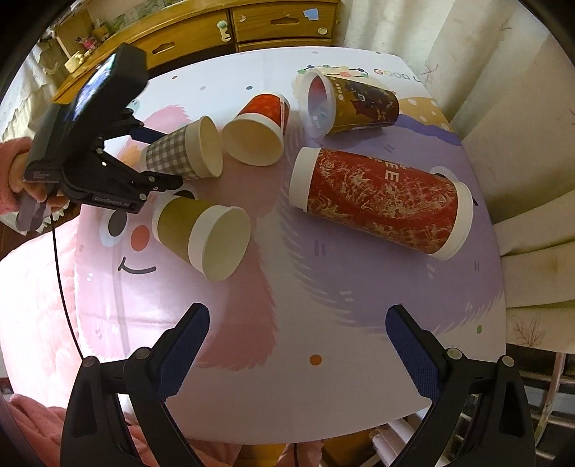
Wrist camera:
Q: I'd like the distance from the camera to the point at [304, 351]. Answer in millimeters.
A: Approximately 221 millimeters.
Q: The point at [255, 371] — depth? Answer in millimeters.
A: Approximately 214 millimeters.
Q: How far is the point at [344, 397] located from the point at [200, 414]? Answer in millimeters.
A: Approximately 178 millimeters.
